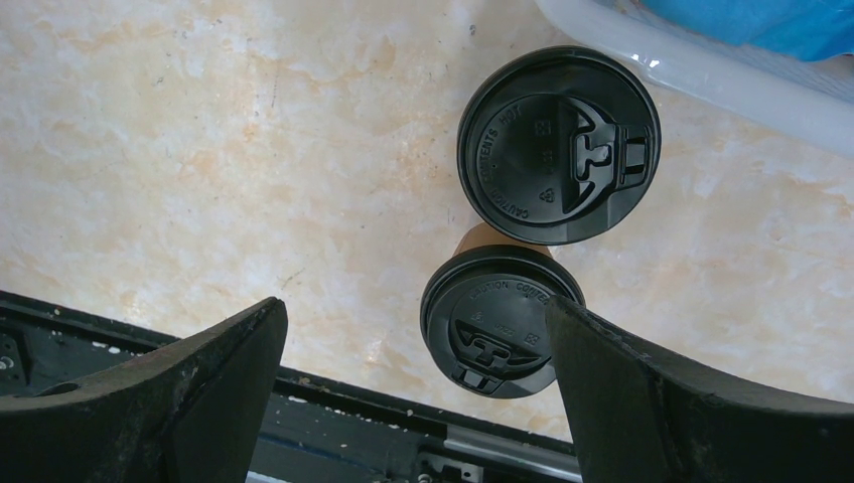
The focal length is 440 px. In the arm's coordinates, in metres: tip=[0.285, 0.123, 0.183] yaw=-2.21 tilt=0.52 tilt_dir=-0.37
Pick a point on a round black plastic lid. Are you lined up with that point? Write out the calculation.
Round black plastic lid: at (559, 148)
Spot straight below the gripper: (456, 188)
Error right in the image ≈ 0.051 m
Error up in the image ≈ 0.045 m
Image right, in the arm's axes = (cos(yaw), sin(yaw)) = (cos(-2.21), sin(-2.21)) = (-0.597, -0.803)
Image up, in the arm's axes = (-sin(yaw), cos(yaw)) = (0.803, -0.597)
Move = error right × image right + error up × image up = 0.051 × (-0.597, -0.803) + 0.045 × (0.803, -0.597) = (0.006, -0.068) m
Target = tip + move = (0.285, 0.123) + (0.006, -0.068) = (0.291, 0.055) m
Distance to move = √(0.006² + (-0.068)²) = 0.068 m
Lined up (within 0.02 m)? 0.068 ≥ 0.02, so no
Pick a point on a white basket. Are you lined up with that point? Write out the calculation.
White basket: at (787, 93)
Spot straight below the gripper: (456, 188)
Error right in the image ≈ 0.131 m
Error up in the image ≈ 0.070 m
Image right, in the arm's axes = (cos(yaw), sin(yaw)) = (cos(-2.21), sin(-2.21)) = (-0.597, -0.803)
Image up, in the arm's axes = (-sin(yaw), cos(yaw)) = (0.803, -0.597)
Move = error right × image right + error up × image up = 0.131 × (-0.597, -0.803) + 0.070 × (0.803, -0.597) = (-0.022, -0.147) m
Target = tip + move = (0.285, 0.123) + (-0.022, -0.147) = (0.263, -0.024) m
Distance to move = √((-0.022)² + (-0.147)²) = 0.149 m
Lined up (within 0.02 m)? 0.149 ≥ 0.02, so no
